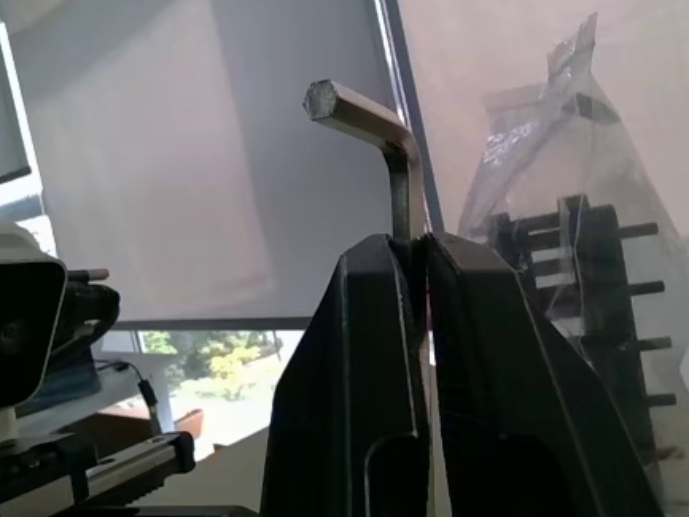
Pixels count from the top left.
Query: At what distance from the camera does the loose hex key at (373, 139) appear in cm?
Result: Roughly 9.7 centimeters from the viewpoint.
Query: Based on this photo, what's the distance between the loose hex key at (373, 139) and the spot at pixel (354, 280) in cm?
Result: 2.8 centimeters or so.
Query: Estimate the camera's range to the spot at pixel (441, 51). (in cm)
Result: It's about 82.3 centimeters away.
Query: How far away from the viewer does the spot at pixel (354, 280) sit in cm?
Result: Roughly 7.9 centimeters.
